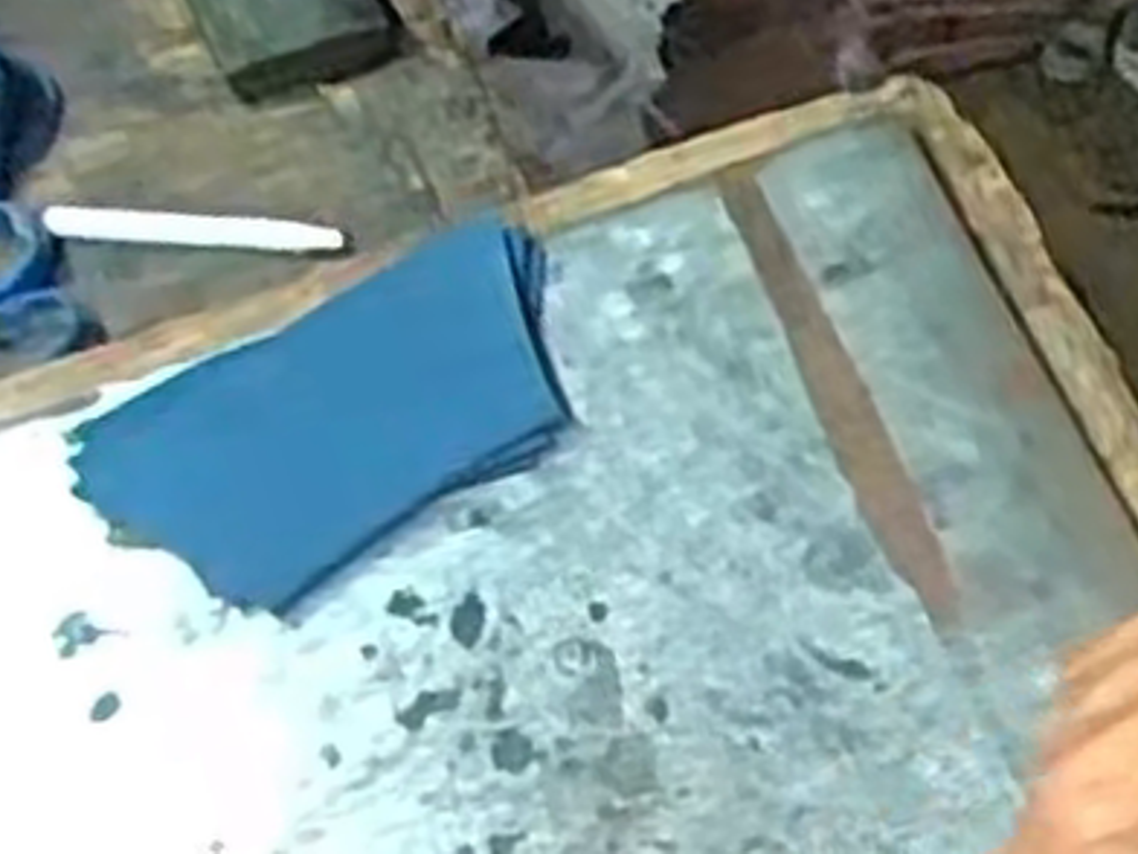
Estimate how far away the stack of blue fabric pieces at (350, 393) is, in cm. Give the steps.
Opposite edges: (82, 499), (542, 253)
True size across the view ≈ 12.7 cm
Size in the image = √((542 − 82)² + (499 − 253)²) = 522 px
Focal length ≈ 1940 px
Depth = focal length × true size / size in the image = 1940 × 12.7 / 522 = 47.2 cm
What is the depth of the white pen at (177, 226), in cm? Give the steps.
Opposite edges: (40, 220), (350, 241)
True size across the view ≈ 8.9 cm
Size in the image = √((350 − 40)² + (241 − 220)²) = 311 px
Depth = focal length × true size / size in the image = 1940 × 8.9 / 311 = 55.5 cm
